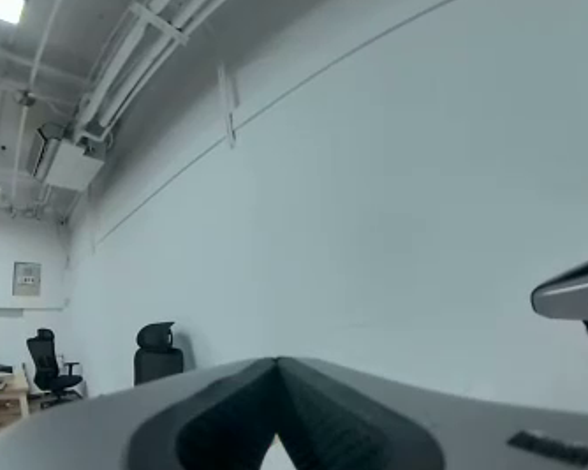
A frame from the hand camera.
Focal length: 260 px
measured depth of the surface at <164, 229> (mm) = 1697
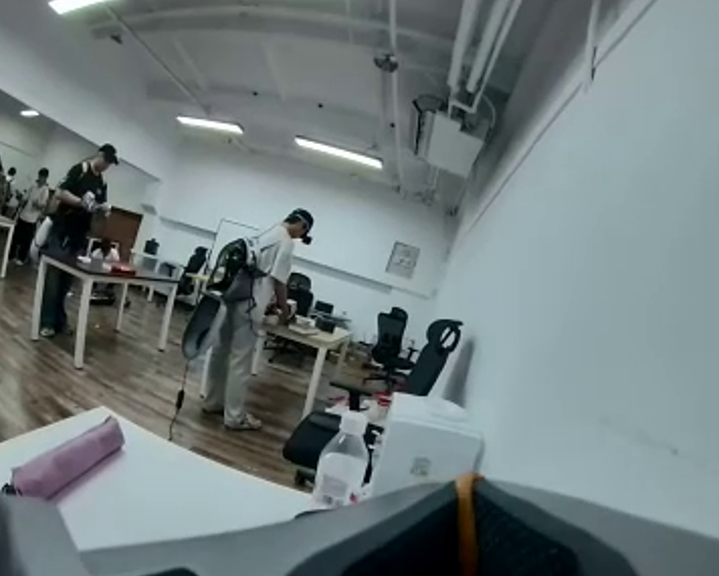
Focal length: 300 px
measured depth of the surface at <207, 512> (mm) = 414
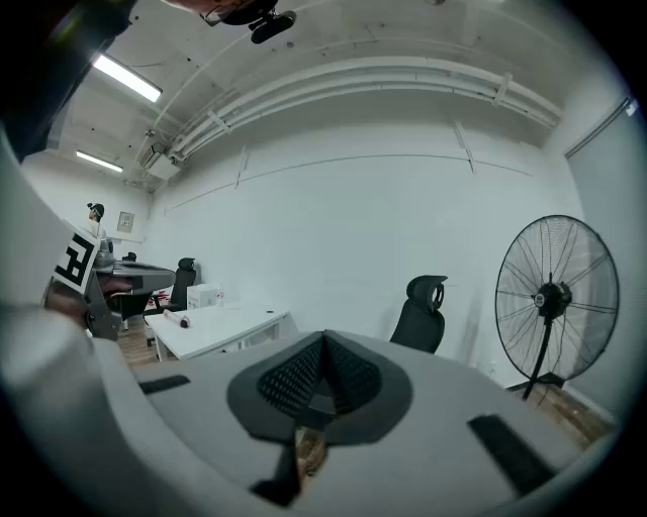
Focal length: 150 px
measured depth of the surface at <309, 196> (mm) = 1299
